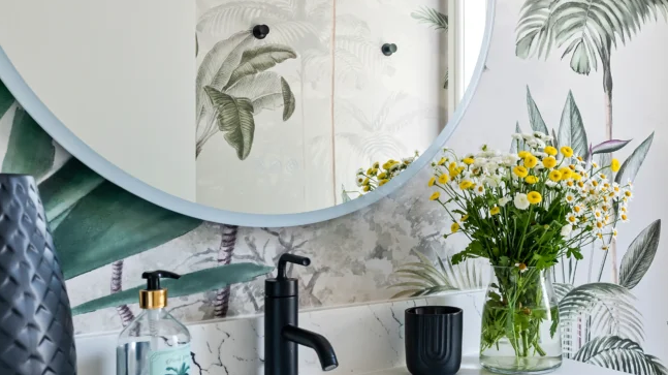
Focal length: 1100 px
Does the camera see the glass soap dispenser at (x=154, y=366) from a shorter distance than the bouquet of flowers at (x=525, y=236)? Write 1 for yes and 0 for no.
1
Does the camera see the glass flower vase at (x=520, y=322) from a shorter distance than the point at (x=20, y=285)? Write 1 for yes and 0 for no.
0
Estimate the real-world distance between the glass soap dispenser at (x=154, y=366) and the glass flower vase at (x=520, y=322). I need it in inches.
20.4in or so.
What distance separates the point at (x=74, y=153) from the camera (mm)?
Depth: 1325mm.
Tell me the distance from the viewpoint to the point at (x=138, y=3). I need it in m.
I'd say 1.365m.
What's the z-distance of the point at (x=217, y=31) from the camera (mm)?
I'd say 1422mm.
